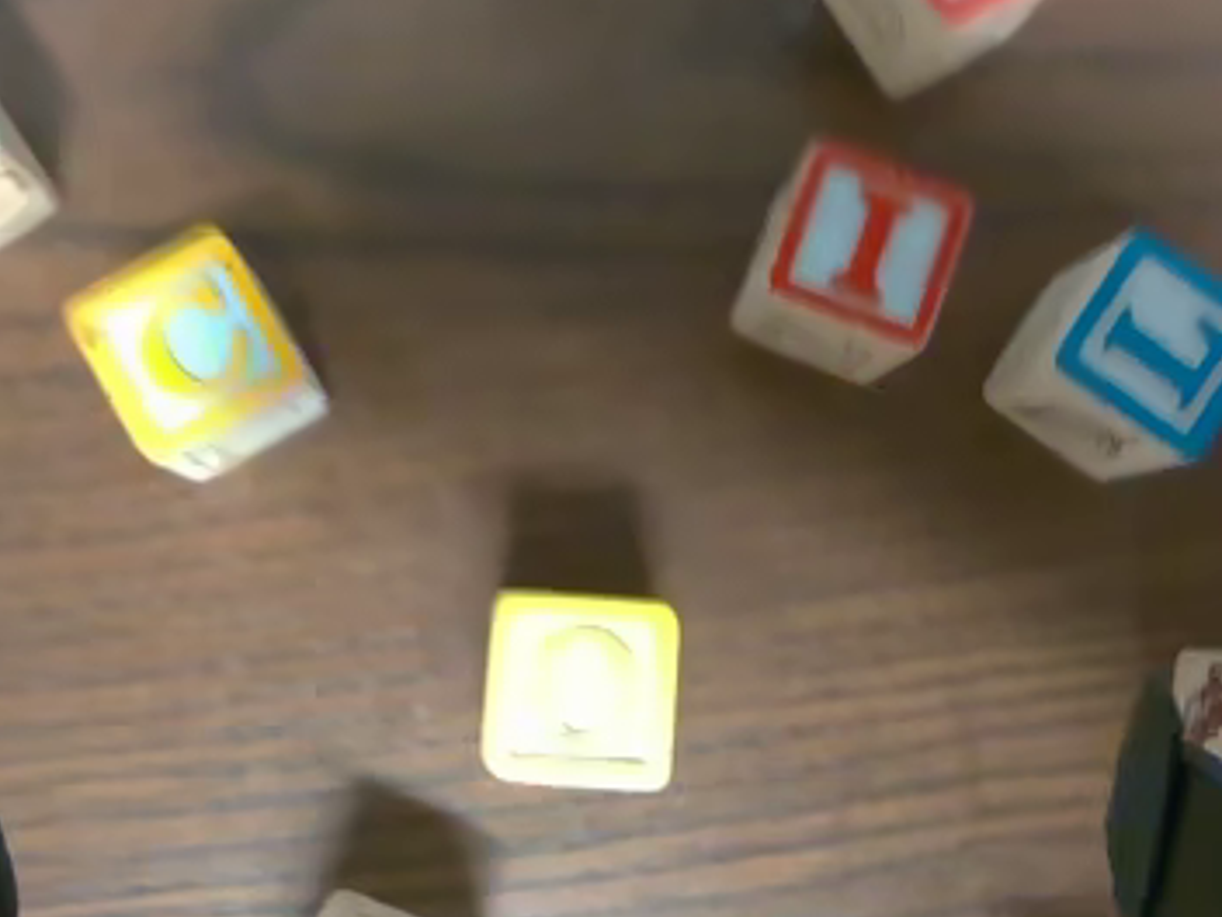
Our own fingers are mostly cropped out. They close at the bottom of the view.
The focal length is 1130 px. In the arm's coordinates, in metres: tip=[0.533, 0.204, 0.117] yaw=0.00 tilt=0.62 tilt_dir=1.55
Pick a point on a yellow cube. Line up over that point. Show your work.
Yellow cube: at (578, 699)
Going straight down, the gripper lands at: (534, 787)
Gap right in the image ≈ 0.006 m
Gap up in the image ≈ 0.014 m
Image right, in the arm's axes = (cos(yaw), sin(yaw)) = (cos(0.00), sin(0.00)) = (1.000, 0.000)
Image up, in the arm's axes = (-sin(yaw), cos(yaw)) = (0.000, 1.000)
Move = gap right * image right + gap up * image up = 0.006 * (1.000, 0.000) + 0.014 * (0.000, 1.000) = (0.006, 0.014) m
Target = tip + move = (0.533, 0.204) + (0.006, 0.014) = (0.539, 0.218) m
Length of the move = sqrt(0.006^2 + 0.014^2) = 0.015 m
Already lined up (within 0.02 m)? 0.015 < 0.02, so yes
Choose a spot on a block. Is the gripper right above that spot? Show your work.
Block: at (1133, 352)
Going straight down, the gripper lands at: (534, 787)
Gap right in the image ≈ 0.101 m
Gap up in the image ≈ 0.072 m
Image right, in the arm's axes = (cos(yaw), sin(yaw)) = (cos(0.00), sin(0.00)) = (1.000, 0.000)
Image up, in the arm's axes = (-sin(yaw), cos(yaw)) = (0.000, 1.000)
Move = gap right * image right + gap up * image up = 0.101 * (1.000, 0.000) + 0.072 * (0.000, 1.000) = (0.101, 0.072) m
Target = tip + move = (0.533, 0.204) + (0.101, 0.072) = (0.634, 0.276) m
Length of the move = sqrt(0.101^2 + 0.072^2) = 0.124 m
Lined up (within 0.02 m)? 0.124 >= 0.02, so no
